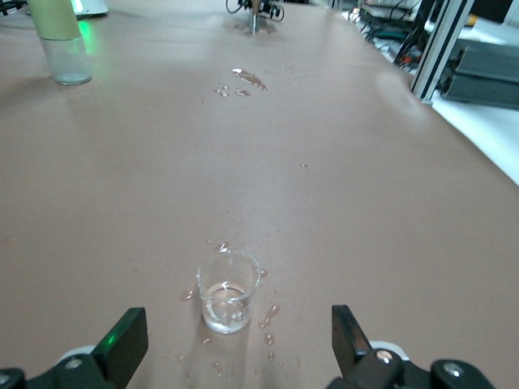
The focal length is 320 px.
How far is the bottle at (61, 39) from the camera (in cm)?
56.0
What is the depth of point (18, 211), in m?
0.358
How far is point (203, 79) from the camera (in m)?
0.711
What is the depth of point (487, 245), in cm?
38.5
